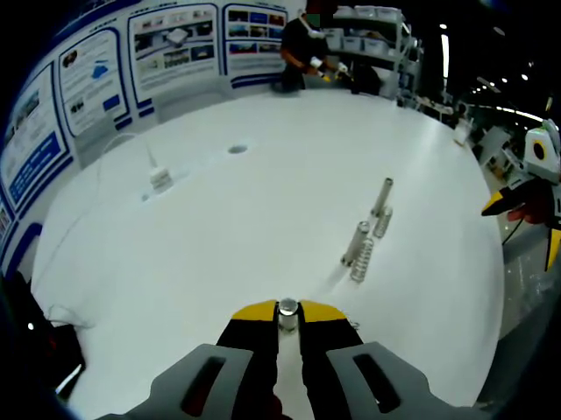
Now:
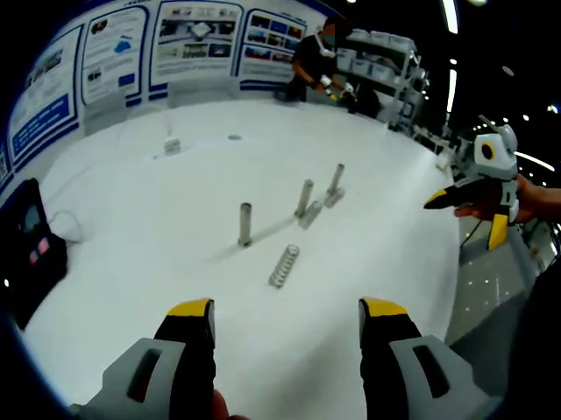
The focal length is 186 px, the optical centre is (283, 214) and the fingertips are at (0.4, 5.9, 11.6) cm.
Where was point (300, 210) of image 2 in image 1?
[350, 257]
